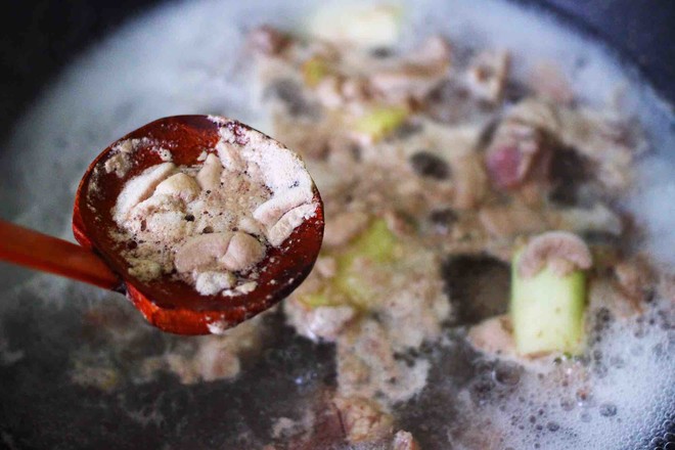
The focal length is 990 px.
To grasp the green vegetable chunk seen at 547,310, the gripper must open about 0.03 metres.
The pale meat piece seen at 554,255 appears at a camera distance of 0.36 metres.
